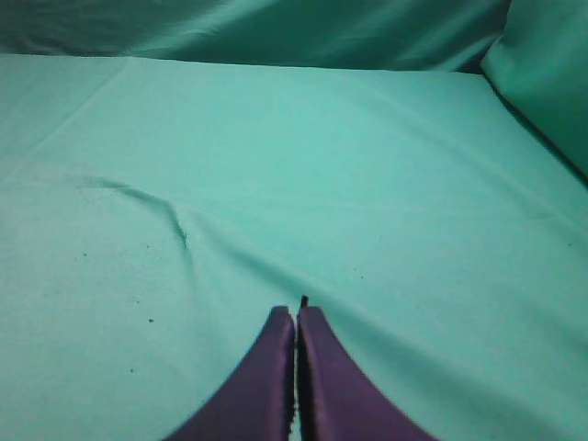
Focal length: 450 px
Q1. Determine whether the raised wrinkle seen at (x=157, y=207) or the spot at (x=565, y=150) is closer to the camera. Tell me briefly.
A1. Should be the raised wrinkle seen at (x=157, y=207).

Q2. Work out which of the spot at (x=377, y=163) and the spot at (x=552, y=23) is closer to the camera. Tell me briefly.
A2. Going with the spot at (x=377, y=163).

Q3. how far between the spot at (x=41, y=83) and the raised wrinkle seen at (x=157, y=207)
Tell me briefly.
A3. Roughly 36.2 cm in a straight line.

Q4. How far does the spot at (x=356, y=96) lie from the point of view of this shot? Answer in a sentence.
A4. The spot at (x=356, y=96) sits about 58.7 cm away.

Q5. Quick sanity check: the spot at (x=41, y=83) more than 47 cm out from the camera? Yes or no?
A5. Yes.

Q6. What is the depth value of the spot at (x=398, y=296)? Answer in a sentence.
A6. It's roughly 30.5 cm from the lens.

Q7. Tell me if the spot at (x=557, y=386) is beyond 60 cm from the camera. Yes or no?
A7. No.

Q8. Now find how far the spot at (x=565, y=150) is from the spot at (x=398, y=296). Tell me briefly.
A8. Approximately 28.1 cm.

